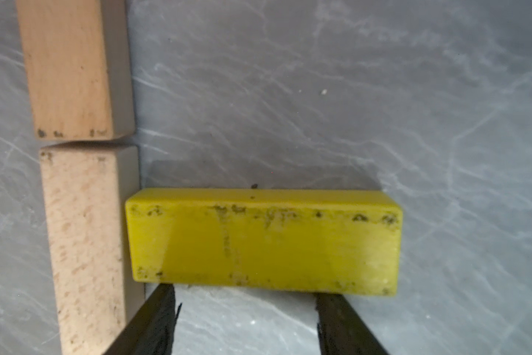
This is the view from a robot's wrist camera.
- In the wrist camera image, what side-to-side and up-down translation aligns the tool tip with the yellow block at 263,241?
1) right 0.5 cm, down 2.8 cm
2) right 0.5 cm, up 2.8 cm
- 2
- Find the depth of the yellow block at 263,241.
1) 4.1 cm
2) 8.0 cm
- 2
